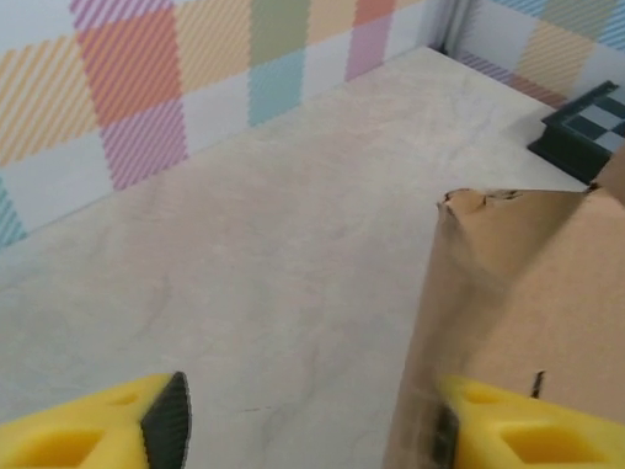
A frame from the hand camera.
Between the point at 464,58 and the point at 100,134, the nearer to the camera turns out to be the point at 100,134.
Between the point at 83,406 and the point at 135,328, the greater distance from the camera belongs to the point at 135,328.
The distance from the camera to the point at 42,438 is 68 millimeters.
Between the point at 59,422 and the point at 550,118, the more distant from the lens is the point at 550,118.
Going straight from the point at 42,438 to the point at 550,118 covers 627 millimeters.
